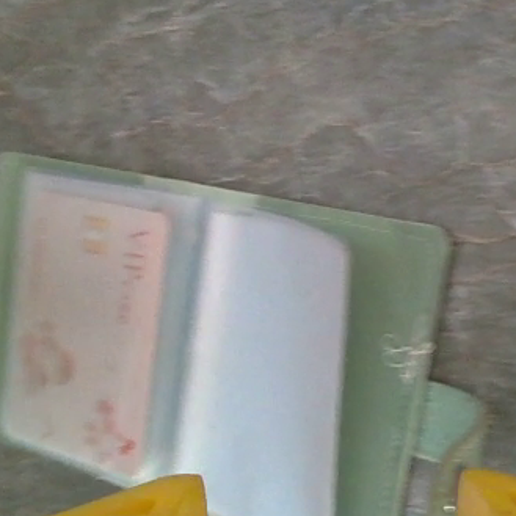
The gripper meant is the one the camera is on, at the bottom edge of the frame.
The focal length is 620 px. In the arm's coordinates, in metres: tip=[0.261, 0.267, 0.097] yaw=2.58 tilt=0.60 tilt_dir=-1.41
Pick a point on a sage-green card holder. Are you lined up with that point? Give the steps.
Sage-green card holder: at (394, 417)
Where the gripper would land if lowered straight down: (448, 393)
Offset right in the image ≈ -0.015 m
Offset up in the image ≈ -0.008 m
Image right, in the arm's axes = (cos(yaw), sin(yaw)) = (cos(2.58), sin(2.58)) = (-0.846, 0.533)
Image up, in the arm's axes = (-sin(yaw), cos(yaw)) = (-0.533, -0.846)
Move = offset right × image right + offset up × image up = -0.015 × (-0.846, 0.533) + (-0.008) × (-0.533, -0.846) = (0.017, -0.001) m
New position = tip + move = (0.261, 0.267) + (0.017, -0.001) = (0.278, 0.266) m
Length of the move = √(0.017² + (-0.001)²) = 0.017 m
Lined up (within 0.02 m)? 0.017 < 0.02, so yes
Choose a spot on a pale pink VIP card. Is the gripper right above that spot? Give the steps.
Pale pink VIP card: at (91, 261)
Where the gripper would land if lowered straight down: (448, 393)
Offset right in the image ≈ -0.118 m
Offset up in the image ≈ 0.036 m
Image right, in the arm's axes = (cos(yaw), sin(yaw)) = (cos(2.58), sin(2.58)) = (-0.846, 0.533)
Image up, in the arm's axes = (-sin(yaw), cos(yaw)) = (-0.533, -0.846)
Move = offset right × image right + offset up × image up = -0.118 × (-0.846, 0.533) + 0.036 × (-0.533, -0.846) = (0.081, -0.093) m
New position = tip + move = (0.261, 0.267) + (0.081, -0.093) = (0.342, 0.174) m
Length of the move = √(0.081² + (-0.093)²) = 0.123 m
Lined up (within 0.02 m)? 0.123 ≥ 0.02, so no
